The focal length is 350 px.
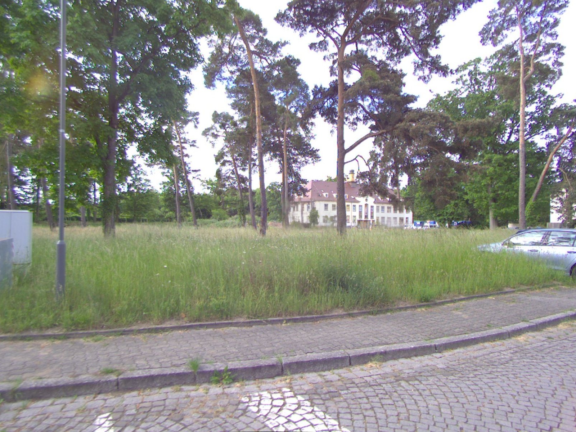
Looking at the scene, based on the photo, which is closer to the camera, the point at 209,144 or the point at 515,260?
the point at 515,260

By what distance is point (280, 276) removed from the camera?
19.6 ft

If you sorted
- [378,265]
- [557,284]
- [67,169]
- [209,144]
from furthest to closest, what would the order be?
[209,144] > [67,169] > [557,284] > [378,265]

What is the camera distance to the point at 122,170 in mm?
18938

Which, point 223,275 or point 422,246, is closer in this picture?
point 223,275

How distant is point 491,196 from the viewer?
185 ft

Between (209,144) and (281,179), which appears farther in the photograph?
(209,144)

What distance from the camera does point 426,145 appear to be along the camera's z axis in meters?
15.7

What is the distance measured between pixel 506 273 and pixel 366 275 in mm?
4126

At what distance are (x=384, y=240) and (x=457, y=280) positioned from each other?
1667 mm

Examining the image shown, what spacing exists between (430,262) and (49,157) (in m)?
15.4

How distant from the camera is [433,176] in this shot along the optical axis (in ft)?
52.3

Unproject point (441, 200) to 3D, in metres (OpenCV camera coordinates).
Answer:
(6.37, -0.61, 15.10)

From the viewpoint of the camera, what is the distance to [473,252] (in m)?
8.74

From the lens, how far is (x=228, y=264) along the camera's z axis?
6.25 m

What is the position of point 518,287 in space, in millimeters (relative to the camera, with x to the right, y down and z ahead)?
(5069, 1525, 8037)

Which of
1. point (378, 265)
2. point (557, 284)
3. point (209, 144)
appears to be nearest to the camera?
point (378, 265)

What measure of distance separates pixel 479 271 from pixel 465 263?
32cm

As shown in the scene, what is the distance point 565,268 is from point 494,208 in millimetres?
51202

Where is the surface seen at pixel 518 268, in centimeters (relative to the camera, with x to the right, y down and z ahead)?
(551, 121, 875)

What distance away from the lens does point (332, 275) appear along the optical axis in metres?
6.38

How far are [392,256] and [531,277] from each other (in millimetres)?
3615

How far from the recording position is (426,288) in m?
6.66
